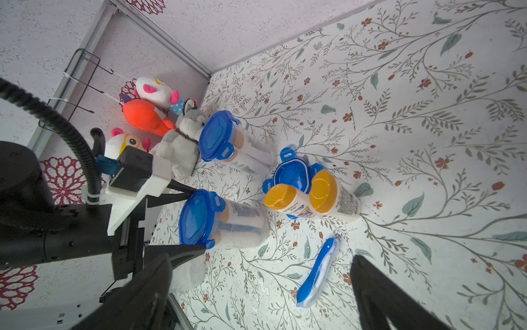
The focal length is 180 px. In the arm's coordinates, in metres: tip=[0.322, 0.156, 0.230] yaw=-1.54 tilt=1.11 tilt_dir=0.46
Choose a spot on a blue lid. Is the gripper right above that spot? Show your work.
Blue lid: at (196, 218)
Spot straight below the gripper: (369, 267)
Error right in the image ~ -0.184 m
Error up in the image ~ 0.058 m
Image right, in the arm's axes = (cos(yaw), sin(yaw)) = (cos(-1.54), sin(-1.54)) = (0.031, -1.000)
Image up, in the arm's axes = (-sin(yaw), cos(yaw)) = (1.000, 0.031)
Move = error right * image right + error up * image up = -0.184 * (0.031, -1.000) + 0.058 * (1.000, 0.031) = (0.052, 0.186) m
New position = tip + move = (0.322, 0.156) + (0.052, 0.186) = (0.374, 0.342) m
Distance to move = sqrt(0.052**2 + 0.186**2) = 0.193 m
Lined up (within 0.02 m)? 0.193 >= 0.02, so no
